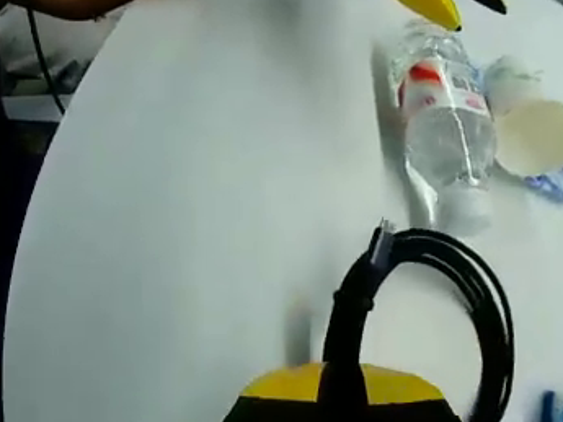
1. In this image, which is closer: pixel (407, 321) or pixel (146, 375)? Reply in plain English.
Of pixel (407, 321) and pixel (146, 375), the one in front from the camera's view is pixel (146, 375).
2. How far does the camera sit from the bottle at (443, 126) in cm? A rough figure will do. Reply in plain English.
Looking through the camera, the bottle at (443, 126) is about 19 centimetres away.
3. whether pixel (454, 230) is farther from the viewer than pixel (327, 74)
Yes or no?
no
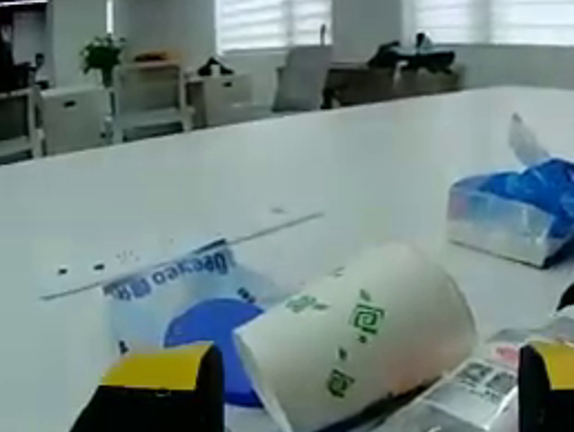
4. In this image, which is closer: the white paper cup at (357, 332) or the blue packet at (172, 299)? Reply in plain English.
Of the white paper cup at (357, 332) and the blue packet at (172, 299), the one in front from the camera's view is the white paper cup.
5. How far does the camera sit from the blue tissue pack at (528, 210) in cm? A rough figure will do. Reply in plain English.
Looking through the camera, the blue tissue pack at (528, 210) is about 35 centimetres away.
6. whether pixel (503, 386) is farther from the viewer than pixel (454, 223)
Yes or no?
no
